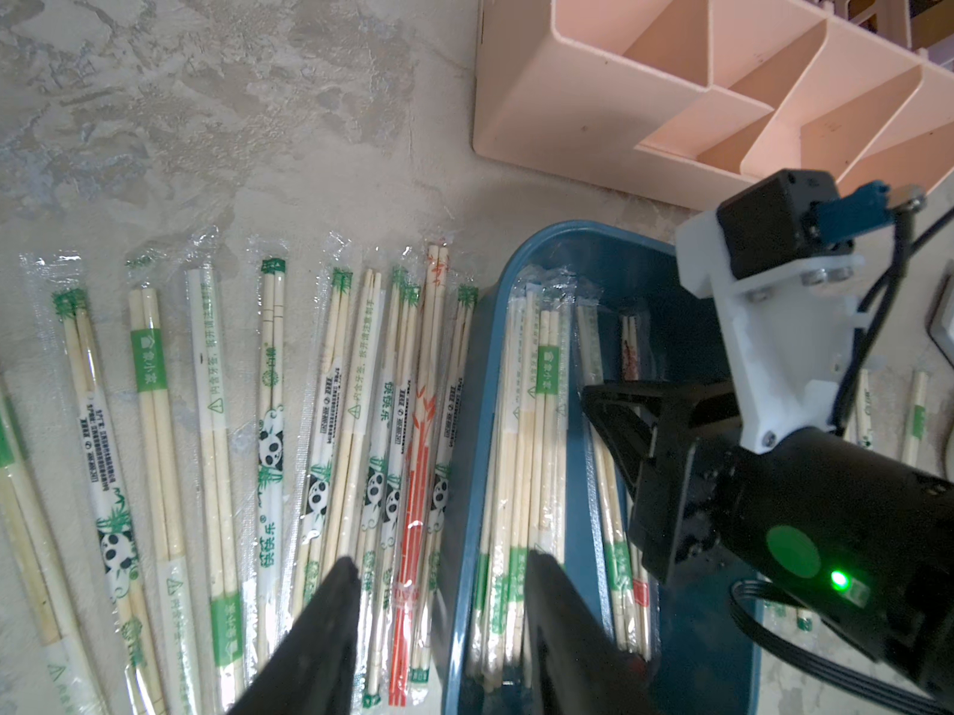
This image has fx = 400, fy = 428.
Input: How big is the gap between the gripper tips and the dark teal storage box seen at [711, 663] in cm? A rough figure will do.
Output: 22 cm
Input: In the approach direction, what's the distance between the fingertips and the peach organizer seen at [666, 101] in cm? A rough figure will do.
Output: 15 cm
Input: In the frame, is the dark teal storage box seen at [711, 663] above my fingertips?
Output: no
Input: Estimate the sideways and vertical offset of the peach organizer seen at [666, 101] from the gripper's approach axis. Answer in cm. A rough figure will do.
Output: 10 cm to the right / 10 cm up
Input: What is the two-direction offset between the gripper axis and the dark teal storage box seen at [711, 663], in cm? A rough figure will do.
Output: 14 cm to the right / 15 cm down
